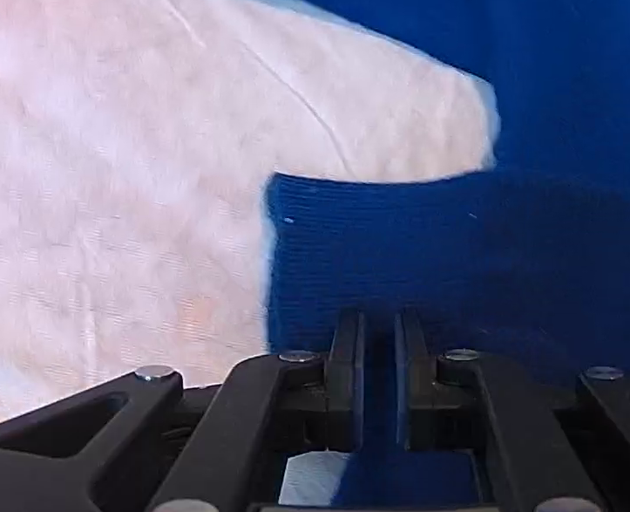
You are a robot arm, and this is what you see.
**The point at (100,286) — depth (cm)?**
15.2 cm

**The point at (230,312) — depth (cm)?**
16.4 cm

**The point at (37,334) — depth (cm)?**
14.1 cm

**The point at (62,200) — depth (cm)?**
15.4 cm

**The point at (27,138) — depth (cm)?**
15.5 cm

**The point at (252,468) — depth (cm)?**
7.4 cm

